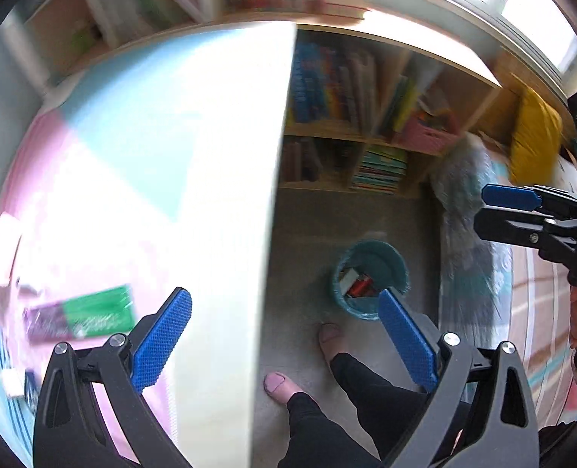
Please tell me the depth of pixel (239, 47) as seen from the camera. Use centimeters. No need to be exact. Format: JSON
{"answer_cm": 26}

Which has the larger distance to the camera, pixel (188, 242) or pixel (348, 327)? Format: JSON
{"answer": "pixel (348, 327)"}

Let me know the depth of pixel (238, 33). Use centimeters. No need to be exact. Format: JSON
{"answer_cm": 27}

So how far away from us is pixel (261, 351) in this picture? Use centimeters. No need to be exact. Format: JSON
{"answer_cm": 84}

